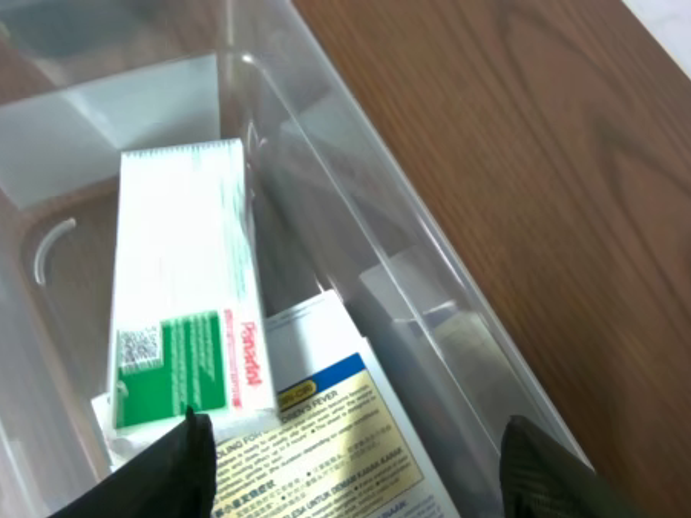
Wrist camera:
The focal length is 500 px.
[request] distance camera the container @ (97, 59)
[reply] It's about 25.0 cm away.
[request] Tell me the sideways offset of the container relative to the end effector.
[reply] Estimate: 13.3 cm to the left.
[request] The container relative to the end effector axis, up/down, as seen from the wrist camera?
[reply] Moving 6.6 cm up aligns it.
